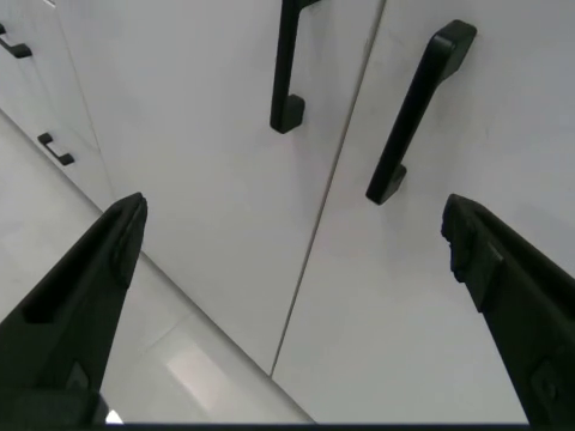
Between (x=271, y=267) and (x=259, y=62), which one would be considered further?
(x=271, y=267)

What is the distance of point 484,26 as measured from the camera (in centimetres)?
14.8

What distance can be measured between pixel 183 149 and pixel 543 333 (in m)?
0.341

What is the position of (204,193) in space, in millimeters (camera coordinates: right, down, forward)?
(-85, -22, 396)

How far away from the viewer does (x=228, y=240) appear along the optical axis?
414 millimetres

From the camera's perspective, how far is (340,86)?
0.207 m

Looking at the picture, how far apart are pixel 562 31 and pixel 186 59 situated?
9.35 inches

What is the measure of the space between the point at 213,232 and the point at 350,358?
19.2cm

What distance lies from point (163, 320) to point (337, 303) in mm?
518

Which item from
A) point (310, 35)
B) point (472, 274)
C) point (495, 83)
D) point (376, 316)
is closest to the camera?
point (472, 274)

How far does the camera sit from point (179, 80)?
0.316m

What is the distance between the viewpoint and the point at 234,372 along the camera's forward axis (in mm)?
695

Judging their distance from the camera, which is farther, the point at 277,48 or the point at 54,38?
the point at 54,38

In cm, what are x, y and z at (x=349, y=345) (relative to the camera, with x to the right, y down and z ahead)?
(5.4, 11.5, 35.0)

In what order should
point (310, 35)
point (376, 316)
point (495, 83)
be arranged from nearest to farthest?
point (495, 83) → point (310, 35) → point (376, 316)

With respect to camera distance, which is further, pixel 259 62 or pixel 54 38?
pixel 54 38

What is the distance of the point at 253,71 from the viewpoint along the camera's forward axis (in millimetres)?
248

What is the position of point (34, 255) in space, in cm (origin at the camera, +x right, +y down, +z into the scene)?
(-53.7, 8.5, 80.5)

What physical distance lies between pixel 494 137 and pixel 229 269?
13.39 inches

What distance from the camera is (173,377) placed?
68.4 centimetres

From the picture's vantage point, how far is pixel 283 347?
0.471 meters

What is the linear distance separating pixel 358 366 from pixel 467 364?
0.123 meters

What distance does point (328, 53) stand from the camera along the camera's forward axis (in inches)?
7.93
